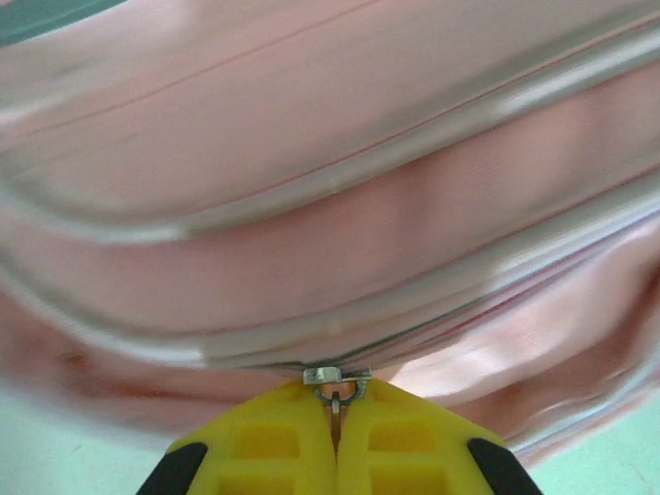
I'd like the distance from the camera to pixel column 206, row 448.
0.062 meters

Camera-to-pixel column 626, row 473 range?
0.219 meters

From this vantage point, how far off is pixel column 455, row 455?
0.059 meters

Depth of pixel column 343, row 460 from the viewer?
0.060 meters

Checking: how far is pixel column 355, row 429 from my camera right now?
0.068 meters

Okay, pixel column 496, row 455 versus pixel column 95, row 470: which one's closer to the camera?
pixel column 496, row 455

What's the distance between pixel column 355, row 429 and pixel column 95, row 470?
0.159 meters

